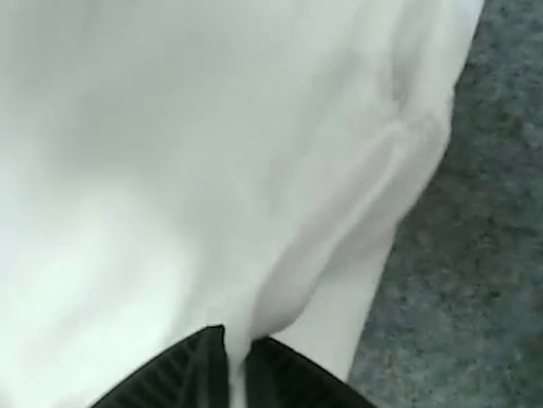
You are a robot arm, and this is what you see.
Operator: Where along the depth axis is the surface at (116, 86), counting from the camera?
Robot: 15.7 cm
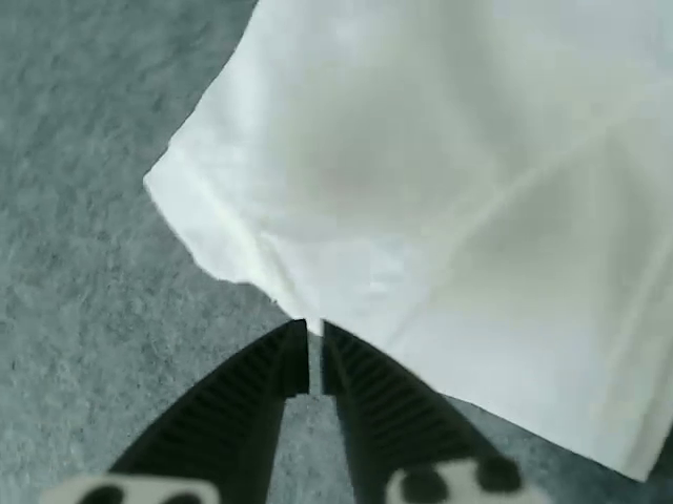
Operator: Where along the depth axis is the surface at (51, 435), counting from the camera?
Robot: 26.5 cm
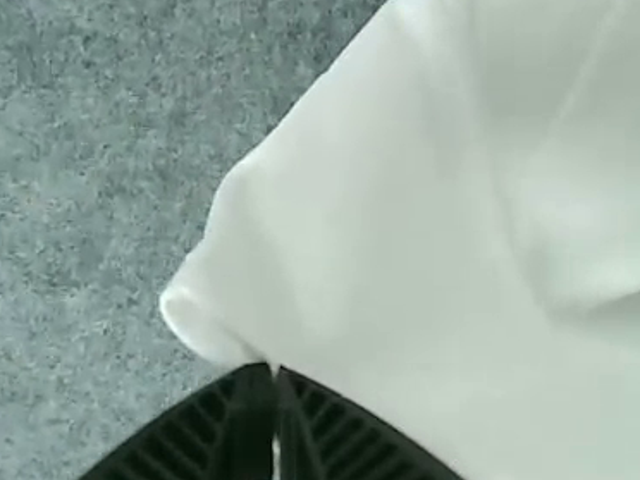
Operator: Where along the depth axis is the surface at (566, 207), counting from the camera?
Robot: 17.3 cm
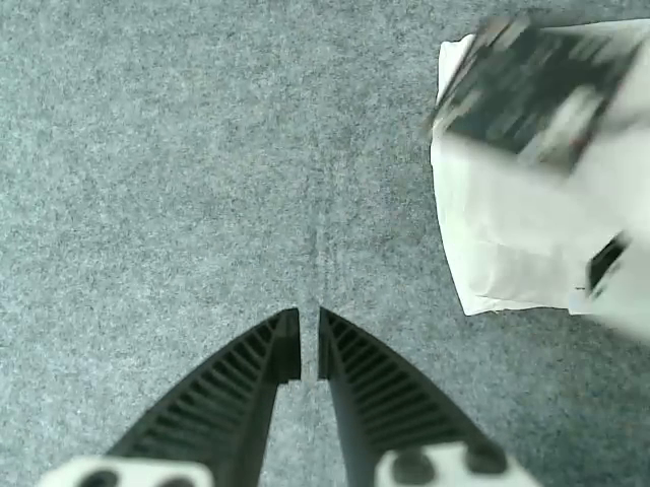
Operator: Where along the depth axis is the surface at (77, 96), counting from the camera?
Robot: 30.2 cm
